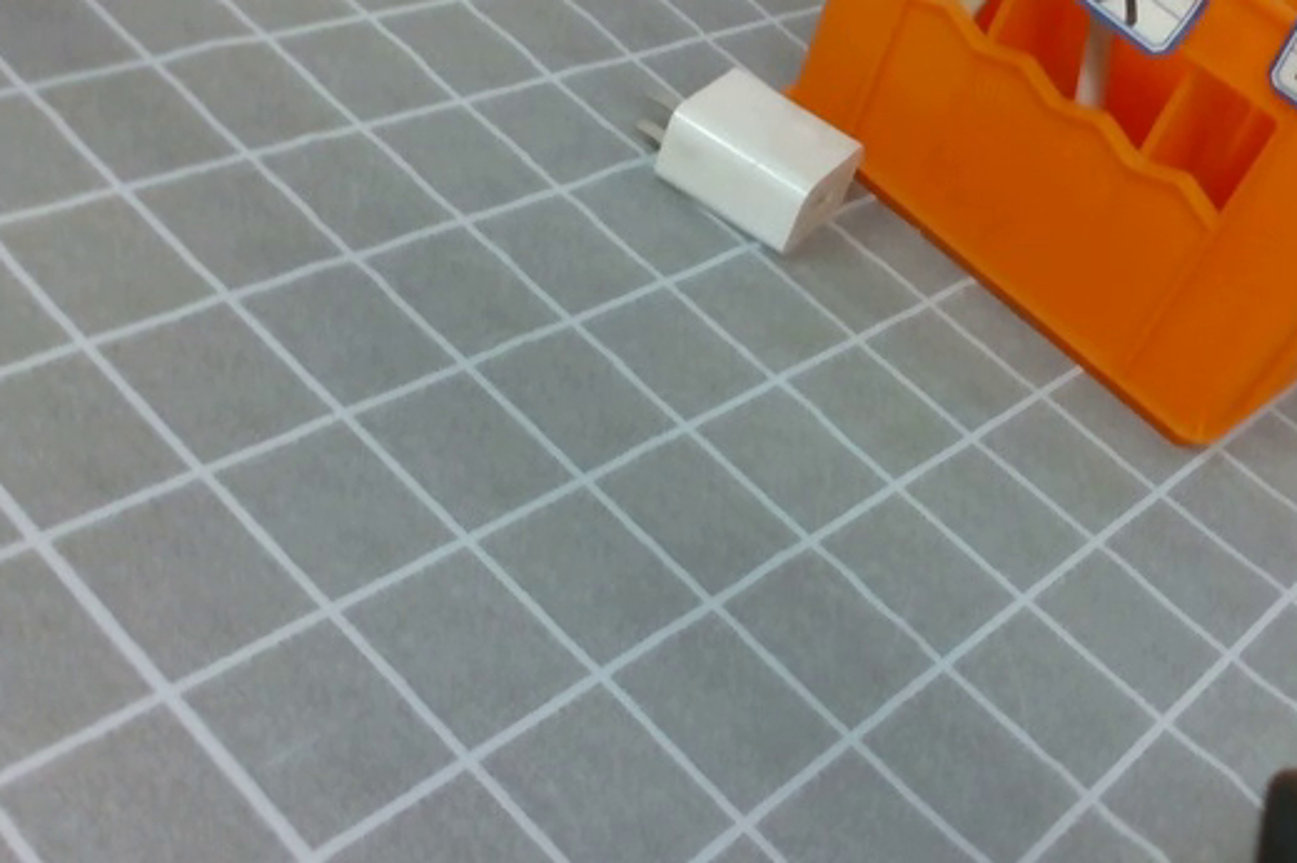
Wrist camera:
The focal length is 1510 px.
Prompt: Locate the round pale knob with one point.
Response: no round pale knob in this image

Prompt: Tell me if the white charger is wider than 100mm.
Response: no

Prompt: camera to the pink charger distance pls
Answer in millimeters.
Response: no pink charger in view

